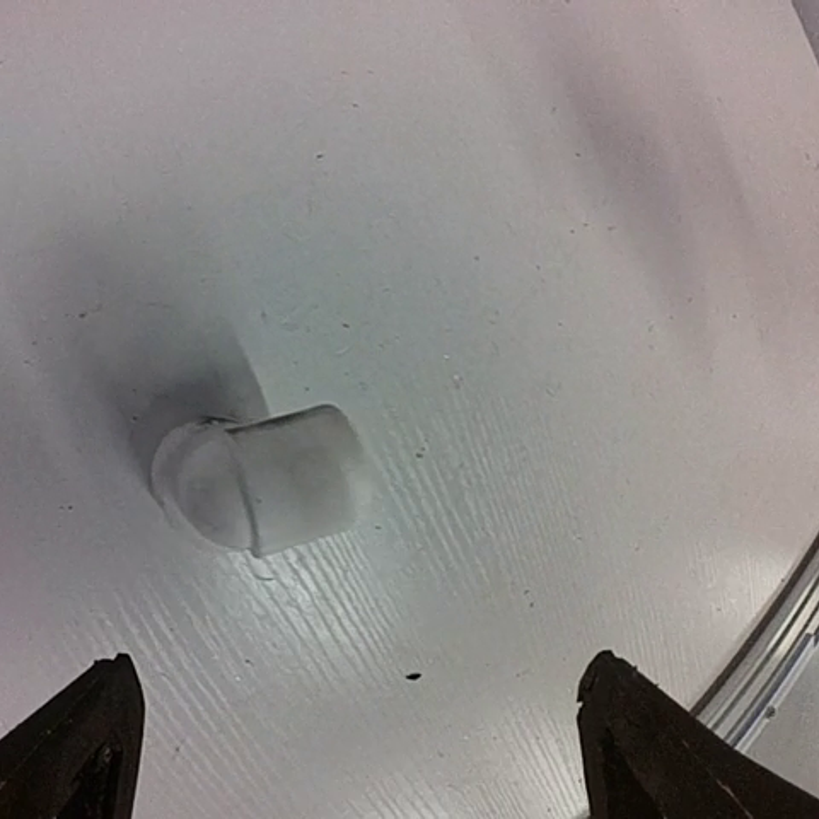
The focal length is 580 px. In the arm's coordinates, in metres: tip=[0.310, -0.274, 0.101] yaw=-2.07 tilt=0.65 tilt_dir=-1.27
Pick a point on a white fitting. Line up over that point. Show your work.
White fitting: pixel (273, 485)
Where the gripper would land: (228, 558)
Gap right in the picture ≈ -0.002 m
Gap up in the picture ≈ 0.032 m
Picture right, in the arm's axes = (cos(yaw), sin(yaw)) = (cos(-2.07), sin(-2.07)) = (-0.479, -0.878)
Picture up, in the arm's axes = (-sin(yaw), cos(yaw)) = (0.878, -0.479)
Move = gap right × picture right + gap up × picture up = -0.002 × (-0.479, -0.878) + 0.032 × (0.878, -0.479) = (0.029, -0.014) m
Goal = tip + move = (0.310, -0.274) + (0.029, -0.014) = (0.339, -0.288) m
Distance to move = √(0.029² + (-0.014)²) = 0.032 m
Lined up before moving (within 0.02 m)? 0.032 ≥ 0.02, so no
